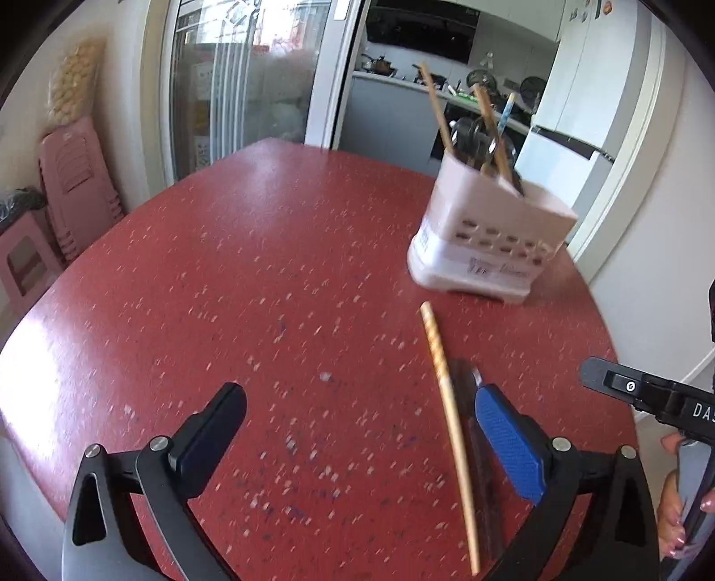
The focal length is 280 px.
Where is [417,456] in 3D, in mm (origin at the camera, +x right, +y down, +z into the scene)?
(38, 101, 163)

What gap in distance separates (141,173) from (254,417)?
1.135 meters

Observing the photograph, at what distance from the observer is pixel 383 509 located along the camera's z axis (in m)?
0.135

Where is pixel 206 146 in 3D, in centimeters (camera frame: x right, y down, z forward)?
(-52.7, -54.4, 72.1)

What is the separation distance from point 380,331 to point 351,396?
0.212 ft

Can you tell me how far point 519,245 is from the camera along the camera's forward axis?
9.19 inches

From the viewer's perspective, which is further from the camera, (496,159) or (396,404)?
(496,159)

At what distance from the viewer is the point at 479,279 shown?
0.271m

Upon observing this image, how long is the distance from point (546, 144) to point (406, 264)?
99.3cm

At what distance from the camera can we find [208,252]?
256 millimetres

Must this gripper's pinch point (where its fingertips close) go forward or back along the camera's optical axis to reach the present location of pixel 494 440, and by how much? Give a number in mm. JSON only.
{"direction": "back", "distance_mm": 45}

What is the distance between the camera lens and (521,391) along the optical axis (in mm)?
213

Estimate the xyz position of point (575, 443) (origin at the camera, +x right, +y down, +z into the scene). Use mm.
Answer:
(205, 131, 179)

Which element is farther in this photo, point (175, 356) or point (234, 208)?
point (234, 208)

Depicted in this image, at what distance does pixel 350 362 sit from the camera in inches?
8.05

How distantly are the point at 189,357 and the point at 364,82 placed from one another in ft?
6.740

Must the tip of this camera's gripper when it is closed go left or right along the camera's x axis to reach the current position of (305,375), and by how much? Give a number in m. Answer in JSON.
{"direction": "left", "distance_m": 0.039}

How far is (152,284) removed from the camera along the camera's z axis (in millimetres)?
212

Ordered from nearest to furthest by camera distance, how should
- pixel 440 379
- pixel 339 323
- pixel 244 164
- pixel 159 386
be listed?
pixel 159 386 → pixel 440 379 → pixel 339 323 → pixel 244 164

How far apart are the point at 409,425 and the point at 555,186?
837 millimetres

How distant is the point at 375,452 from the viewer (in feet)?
0.528

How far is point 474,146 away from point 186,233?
13.02 inches

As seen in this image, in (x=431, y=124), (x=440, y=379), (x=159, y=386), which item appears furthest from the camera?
(x=431, y=124)

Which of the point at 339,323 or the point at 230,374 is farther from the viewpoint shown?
the point at 339,323

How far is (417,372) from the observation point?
0.210 meters

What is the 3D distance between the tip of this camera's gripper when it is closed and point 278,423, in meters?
0.074

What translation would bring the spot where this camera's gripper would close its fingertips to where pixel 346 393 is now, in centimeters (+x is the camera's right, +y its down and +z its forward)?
(-1.0, 2.7, 5.6)
